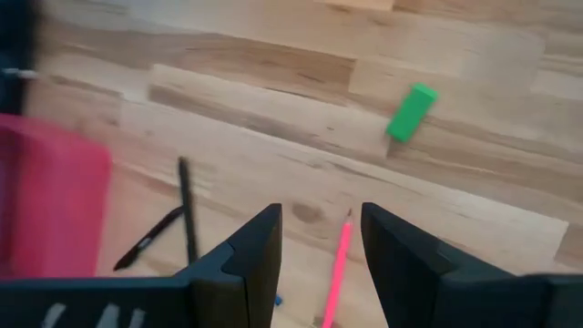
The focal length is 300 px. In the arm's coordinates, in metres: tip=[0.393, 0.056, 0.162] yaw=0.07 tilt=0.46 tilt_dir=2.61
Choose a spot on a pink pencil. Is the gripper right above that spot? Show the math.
Pink pencil: at (347, 228)
Spot straight below the gripper: (382, 165)
Error right in the picture: about -0.029 m
Error up in the picture: about -0.059 m
Picture right, in the arm's axes = (cos(yaw), sin(yaw)) = (cos(0.07), sin(0.07)) = (0.998, 0.070)
Picture up, in the arm's axes = (-sin(yaw), cos(yaw)) = (-0.070, 0.998)
Move = error right * picture right + error up * picture up = -0.029 * (0.998, 0.070) + (-0.059) * (-0.070, 0.998) = (-0.025, -0.061) m
Target = tip + move = (0.393, 0.056) + (-0.025, -0.061) = (0.368, -0.005) m
Distance to move = sqrt((-0.025)^2 + (-0.061)^2) = 0.066 m
Lined up (within 0.02 m)? 0.066 >= 0.02, so no
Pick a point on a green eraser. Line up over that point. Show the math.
Green eraser: at (422, 97)
Spot straight below the gripper: (382, 165)
Error right in the picture: about 0.031 m
Error up in the picture: about 0.060 m
Picture right, in the arm's axes = (cos(yaw), sin(yaw)) = (cos(0.07), sin(0.07)) = (0.998, 0.070)
Picture up, in the arm's axes = (-sin(yaw), cos(yaw)) = (-0.070, 0.998)
Move = error right * picture right + error up * picture up = 0.031 * (0.998, 0.070) + 0.060 * (-0.070, 0.998) = (0.027, 0.062) m
Target = tip + move = (0.393, 0.056) + (0.027, 0.062) = (0.420, 0.118) m
Distance to move = sqrt(0.027^2 + 0.062^2) = 0.068 m
Lined up already (within 0.02 m)? 0.068 >= 0.02, so no
